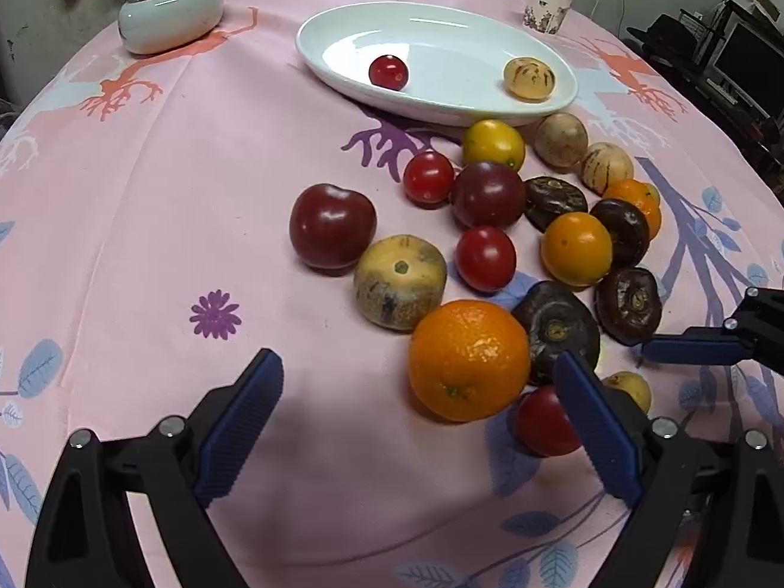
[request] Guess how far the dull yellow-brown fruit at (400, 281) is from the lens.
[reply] Estimated at 144 mm.
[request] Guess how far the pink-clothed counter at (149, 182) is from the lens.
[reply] Estimated at 182 mm.
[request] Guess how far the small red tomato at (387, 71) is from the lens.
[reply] Estimated at 244 mm.
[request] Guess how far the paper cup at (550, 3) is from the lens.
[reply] Estimated at 396 mm.
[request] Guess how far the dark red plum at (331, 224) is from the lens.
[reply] Estimated at 153 mm.
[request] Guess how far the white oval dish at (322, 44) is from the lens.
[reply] Estimated at 290 mm.
